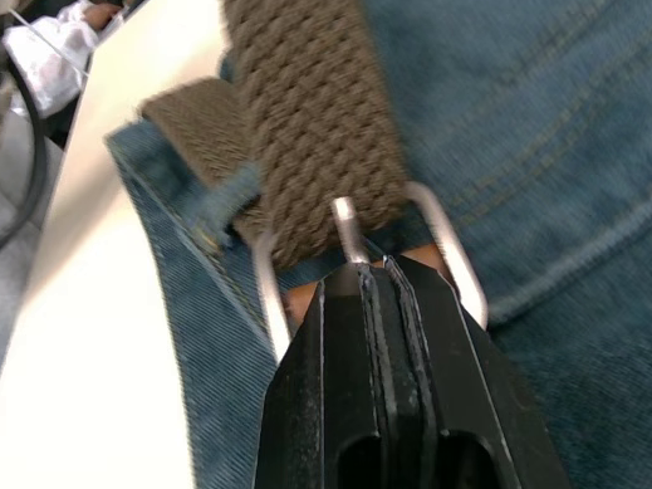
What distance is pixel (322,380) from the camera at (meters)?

0.062 meters.

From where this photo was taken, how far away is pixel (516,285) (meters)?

0.101 meters.

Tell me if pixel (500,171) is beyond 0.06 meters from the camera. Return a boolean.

True

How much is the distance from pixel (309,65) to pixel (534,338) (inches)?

2.8 inches.

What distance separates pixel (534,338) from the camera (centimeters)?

9.5 centimeters.

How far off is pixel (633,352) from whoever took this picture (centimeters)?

8.4 centimeters.

